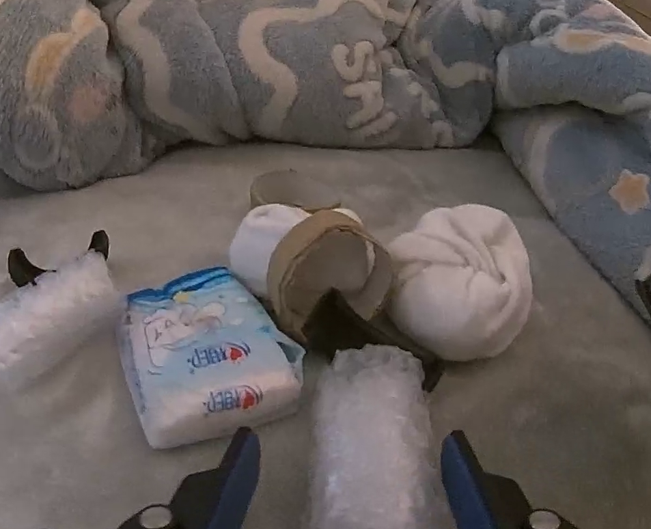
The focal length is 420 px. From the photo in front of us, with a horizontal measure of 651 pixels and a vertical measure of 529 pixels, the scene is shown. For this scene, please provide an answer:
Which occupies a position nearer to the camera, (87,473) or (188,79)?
(87,473)

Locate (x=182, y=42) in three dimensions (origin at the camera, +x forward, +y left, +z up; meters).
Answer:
(0.242, 0.095, 0.151)

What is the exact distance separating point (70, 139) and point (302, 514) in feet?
0.798

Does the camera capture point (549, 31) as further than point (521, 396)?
Yes

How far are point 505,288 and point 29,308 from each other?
0.595ft

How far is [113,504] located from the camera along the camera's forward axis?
10.2 cm

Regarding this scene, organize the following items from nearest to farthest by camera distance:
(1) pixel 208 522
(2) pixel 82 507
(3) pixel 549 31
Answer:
(1) pixel 208 522, (2) pixel 82 507, (3) pixel 549 31

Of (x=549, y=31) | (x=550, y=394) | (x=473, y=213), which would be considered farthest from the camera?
(x=549, y=31)

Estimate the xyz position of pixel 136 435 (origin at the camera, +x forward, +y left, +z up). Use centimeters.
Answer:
(12.3, 6.5, -5.5)

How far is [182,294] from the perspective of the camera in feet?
0.532

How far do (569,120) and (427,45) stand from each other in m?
0.150

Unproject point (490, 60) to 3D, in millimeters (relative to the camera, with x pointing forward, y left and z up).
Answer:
(316, -138, 183)

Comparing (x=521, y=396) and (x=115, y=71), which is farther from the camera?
(x=115, y=71)

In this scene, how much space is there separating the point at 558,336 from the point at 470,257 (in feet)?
0.237

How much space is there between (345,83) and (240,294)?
205mm

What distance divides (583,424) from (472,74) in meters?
0.307

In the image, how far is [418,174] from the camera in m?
0.318

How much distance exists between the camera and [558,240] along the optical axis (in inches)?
10.40

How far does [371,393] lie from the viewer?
0.119m

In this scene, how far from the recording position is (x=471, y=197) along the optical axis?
30.3 centimetres

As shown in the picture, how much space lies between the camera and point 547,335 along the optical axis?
18.8cm

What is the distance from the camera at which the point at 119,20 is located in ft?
0.746

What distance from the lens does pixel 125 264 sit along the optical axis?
0.639 ft
